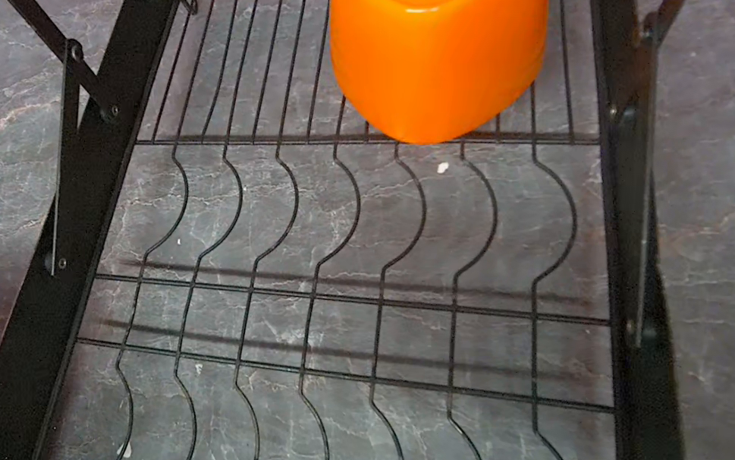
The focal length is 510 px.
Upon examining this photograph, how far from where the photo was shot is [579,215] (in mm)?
279

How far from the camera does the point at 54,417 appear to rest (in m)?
0.274

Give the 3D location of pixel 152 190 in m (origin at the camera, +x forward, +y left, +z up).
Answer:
(0.329, 0.147, 0.025)

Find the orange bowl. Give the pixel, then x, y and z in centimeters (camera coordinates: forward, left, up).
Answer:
[437, 3], at (23.7, -2.8, 9.3)

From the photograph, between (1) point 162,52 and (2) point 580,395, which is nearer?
(2) point 580,395

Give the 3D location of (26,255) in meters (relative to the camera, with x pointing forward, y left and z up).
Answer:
(0.325, 0.242, -0.017)

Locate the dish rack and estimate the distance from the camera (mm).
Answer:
[94,175], 279 mm

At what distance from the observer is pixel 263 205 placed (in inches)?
11.87

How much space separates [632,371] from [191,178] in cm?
25.7

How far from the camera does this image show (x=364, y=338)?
267mm

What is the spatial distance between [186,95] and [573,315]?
0.273 meters

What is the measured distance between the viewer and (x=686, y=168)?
1.003 feet

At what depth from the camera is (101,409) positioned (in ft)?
0.904

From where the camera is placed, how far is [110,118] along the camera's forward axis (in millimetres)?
287

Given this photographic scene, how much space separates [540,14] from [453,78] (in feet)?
0.170

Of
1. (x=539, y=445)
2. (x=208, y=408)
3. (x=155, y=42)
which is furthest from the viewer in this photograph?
(x=155, y=42)

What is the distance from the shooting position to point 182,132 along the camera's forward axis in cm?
34.0

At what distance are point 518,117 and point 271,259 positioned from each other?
155mm
